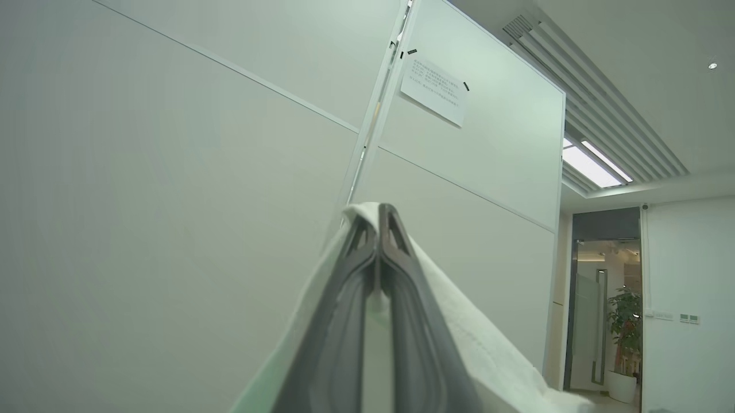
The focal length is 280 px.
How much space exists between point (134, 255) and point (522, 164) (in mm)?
1195

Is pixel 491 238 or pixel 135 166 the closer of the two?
pixel 135 166

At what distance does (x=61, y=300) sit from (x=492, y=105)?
1249 mm

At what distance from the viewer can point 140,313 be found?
1.730ft

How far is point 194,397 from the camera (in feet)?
1.782

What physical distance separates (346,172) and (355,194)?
0.062 meters

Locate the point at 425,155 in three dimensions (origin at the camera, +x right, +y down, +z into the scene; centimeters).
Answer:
(17.8, -12.9, 86.8)

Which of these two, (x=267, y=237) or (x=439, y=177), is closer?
(x=267, y=237)

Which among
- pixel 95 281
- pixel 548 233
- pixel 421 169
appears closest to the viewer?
pixel 95 281

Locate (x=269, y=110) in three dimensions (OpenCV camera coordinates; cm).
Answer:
(-23.5, -20.7, 66.7)

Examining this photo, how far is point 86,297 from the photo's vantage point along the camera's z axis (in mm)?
490

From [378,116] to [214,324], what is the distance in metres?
0.652

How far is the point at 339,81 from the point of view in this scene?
760 millimetres

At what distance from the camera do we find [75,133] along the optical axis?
19.65 inches

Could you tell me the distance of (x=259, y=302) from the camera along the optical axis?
0.627m

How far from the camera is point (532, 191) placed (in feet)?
3.527

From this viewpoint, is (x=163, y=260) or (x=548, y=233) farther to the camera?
(x=548, y=233)

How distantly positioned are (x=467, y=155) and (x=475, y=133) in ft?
0.297

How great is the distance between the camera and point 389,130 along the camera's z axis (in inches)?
32.13

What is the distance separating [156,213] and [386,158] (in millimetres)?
562

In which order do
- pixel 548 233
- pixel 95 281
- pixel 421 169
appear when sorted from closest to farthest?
pixel 95 281, pixel 421 169, pixel 548 233

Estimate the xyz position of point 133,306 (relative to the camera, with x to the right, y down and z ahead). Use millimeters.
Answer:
(-452, 212, 524)

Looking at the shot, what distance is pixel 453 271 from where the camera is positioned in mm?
868
